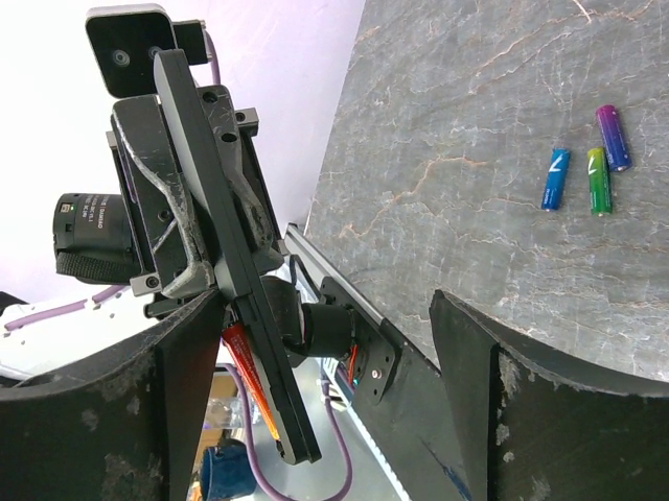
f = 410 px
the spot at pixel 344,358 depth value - 48.4 centimetres
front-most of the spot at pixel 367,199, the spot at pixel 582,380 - The spot at pixel 582,380
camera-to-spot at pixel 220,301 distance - 14.5 centimetres
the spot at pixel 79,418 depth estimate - 6.4 centimetres
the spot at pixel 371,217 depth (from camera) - 50.4 centimetres
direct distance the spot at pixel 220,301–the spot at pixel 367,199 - 39.4 centimetres
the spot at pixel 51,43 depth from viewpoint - 54.0 centimetres
